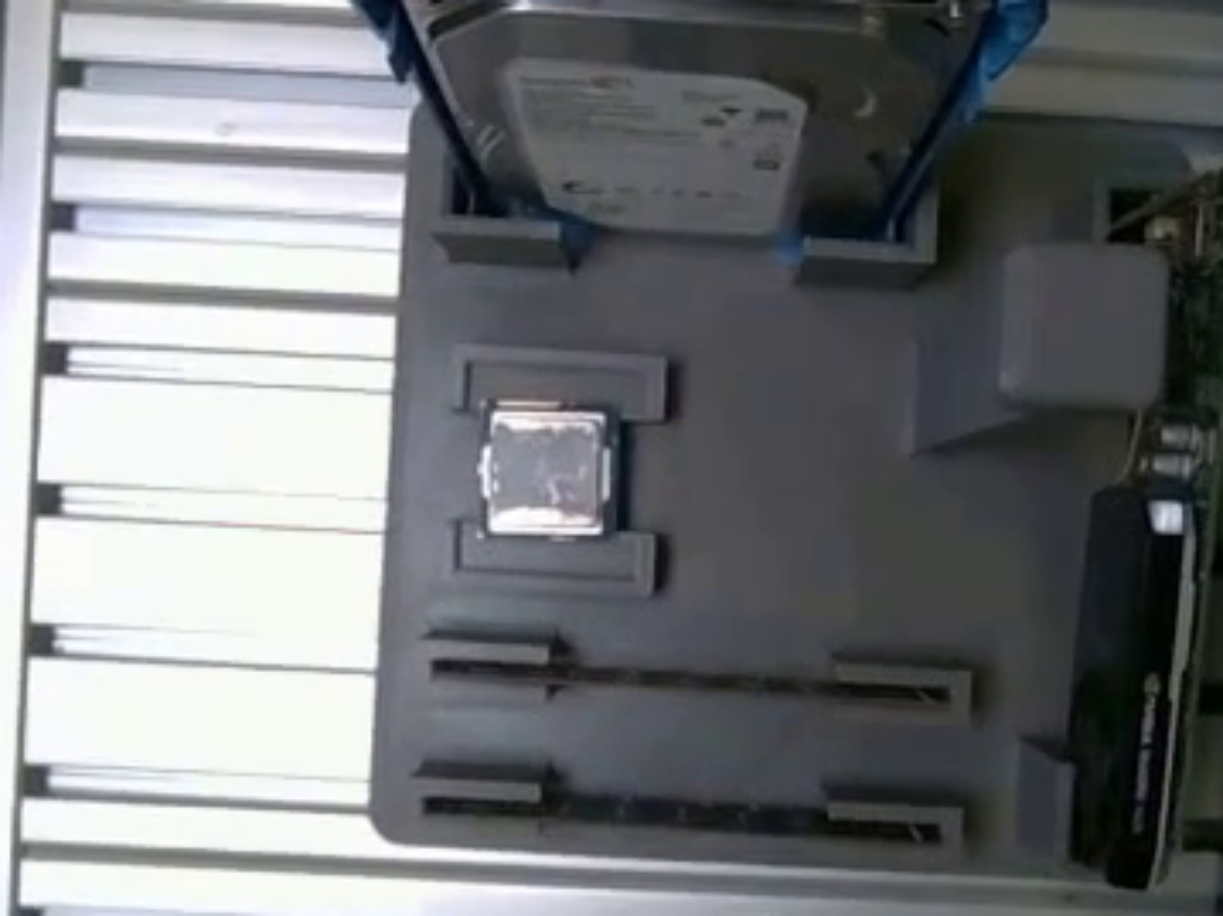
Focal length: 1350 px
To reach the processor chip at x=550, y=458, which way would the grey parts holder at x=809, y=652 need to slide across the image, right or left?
left
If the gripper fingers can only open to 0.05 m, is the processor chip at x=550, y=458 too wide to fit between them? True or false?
false
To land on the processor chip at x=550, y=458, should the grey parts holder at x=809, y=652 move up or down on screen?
up
